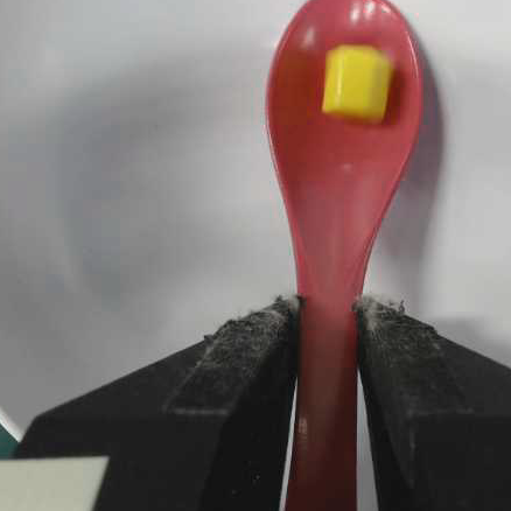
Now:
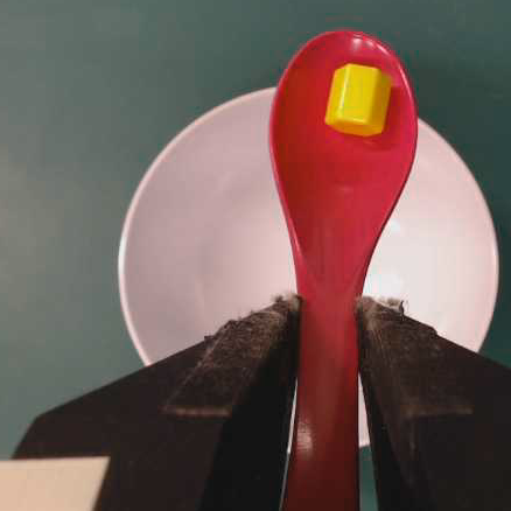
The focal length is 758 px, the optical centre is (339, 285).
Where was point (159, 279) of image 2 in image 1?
[11, 228]
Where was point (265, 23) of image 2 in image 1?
out of view
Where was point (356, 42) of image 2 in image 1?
moved
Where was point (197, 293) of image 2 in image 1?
[100, 235]
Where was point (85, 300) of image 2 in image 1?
out of view
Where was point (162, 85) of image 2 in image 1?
out of view
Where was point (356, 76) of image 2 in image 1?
moved
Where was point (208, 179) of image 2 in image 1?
[77, 26]
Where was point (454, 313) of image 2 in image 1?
out of view
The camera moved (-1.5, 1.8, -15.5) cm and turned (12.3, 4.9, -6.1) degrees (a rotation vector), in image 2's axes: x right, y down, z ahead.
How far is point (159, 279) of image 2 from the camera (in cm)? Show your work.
Match in image 1: (11, 228)
Lens distortion: small
Without the rotation = (11, 228) rotated by (-12.3, -4.9, 6.1) degrees = (-70, 352)
Disparity in x = -70 - 159 = -229 px
Pixels from centre = -70 - 339 = -409 px
Depth = (focal length * move right - pixels from centre * move ahead) / disparity = (758 * (-1.5) - (-409) * (-15.5)) / (-229) = (-1137 - 6339.5) / (-229) = -7476.5 / (-229) = 32.6 cm
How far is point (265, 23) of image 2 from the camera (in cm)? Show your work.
Match in image 1: out of view, so can't triangulate
Estimated depth ~ 40.5 cm
